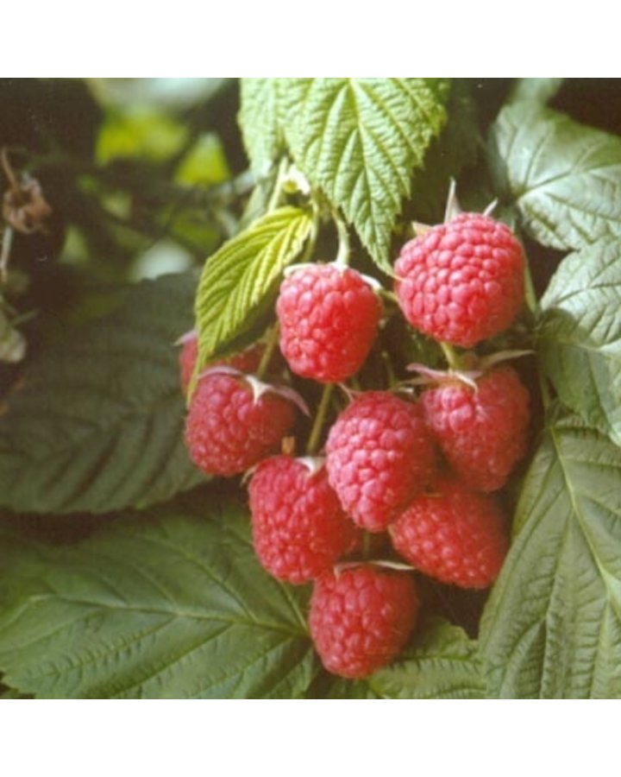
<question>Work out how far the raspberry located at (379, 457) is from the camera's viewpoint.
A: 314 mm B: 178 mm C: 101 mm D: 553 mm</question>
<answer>A</answer>
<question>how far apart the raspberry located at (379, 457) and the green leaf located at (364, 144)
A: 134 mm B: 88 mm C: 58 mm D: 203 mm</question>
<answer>C</answer>
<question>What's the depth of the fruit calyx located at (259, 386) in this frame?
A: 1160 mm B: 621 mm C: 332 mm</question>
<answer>C</answer>
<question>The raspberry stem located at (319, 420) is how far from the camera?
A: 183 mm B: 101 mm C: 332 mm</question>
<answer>C</answer>
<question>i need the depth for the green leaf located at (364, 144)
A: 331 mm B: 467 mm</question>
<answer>A</answer>
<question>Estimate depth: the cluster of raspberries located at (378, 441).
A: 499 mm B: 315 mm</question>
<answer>B</answer>
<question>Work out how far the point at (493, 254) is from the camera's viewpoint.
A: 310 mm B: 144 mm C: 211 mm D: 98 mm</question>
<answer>A</answer>
